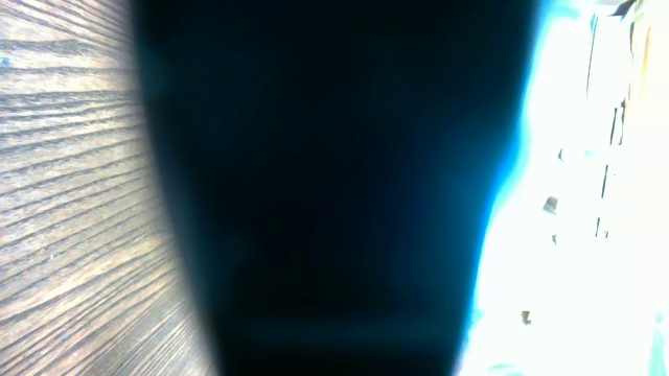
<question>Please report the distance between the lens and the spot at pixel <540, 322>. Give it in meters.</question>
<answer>1.042 m</answer>
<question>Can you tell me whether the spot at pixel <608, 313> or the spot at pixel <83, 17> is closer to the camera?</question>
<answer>The spot at pixel <83, 17></answer>
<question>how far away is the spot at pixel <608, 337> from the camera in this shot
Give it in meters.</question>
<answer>1.027 m</answer>
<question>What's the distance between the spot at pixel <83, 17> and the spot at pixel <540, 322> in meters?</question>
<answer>1.261 m</answer>
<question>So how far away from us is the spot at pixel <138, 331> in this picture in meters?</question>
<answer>0.229 m</answer>
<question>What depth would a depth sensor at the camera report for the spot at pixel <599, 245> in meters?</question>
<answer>0.972 m</answer>
